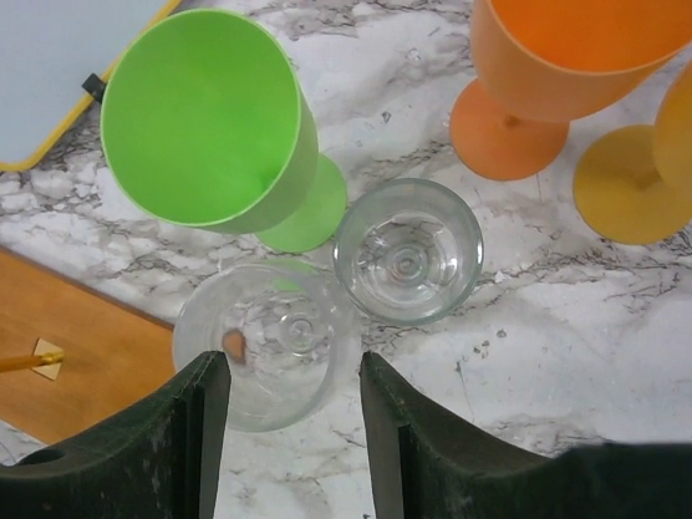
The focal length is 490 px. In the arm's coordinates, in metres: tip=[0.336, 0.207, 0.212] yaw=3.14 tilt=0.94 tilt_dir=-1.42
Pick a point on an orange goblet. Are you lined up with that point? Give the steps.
Orange goblet: pixel (640, 177)
Spot straight below the gripper: (361, 344)
Offset right in the picture ≈ 0.178 m
Offset up in the picture ≈ 0.102 m
Picture right, in the arm's axes = (cos(yaw), sin(yaw)) = (cos(3.14), sin(3.14)) = (-1.000, 0.002)
Picture up, in the arm's axes = (-sin(yaw), cos(yaw)) = (-0.002, -1.000)
Move = offset right × picture right + offset up × picture up = 0.178 × (-1.000, 0.002) + 0.102 × (-0.002, -1.000) = (-0.178, -0.102) m
Target = tip + move = (0.336, 0.207) + (-0.178, -0.102) = (0.158, 0.105) m
Distance to move = √((-0.178)² + (-0.102)²) = 0.205 m
Lined up (within 0.02 m)? 0.205 ≥ 0.02, so no
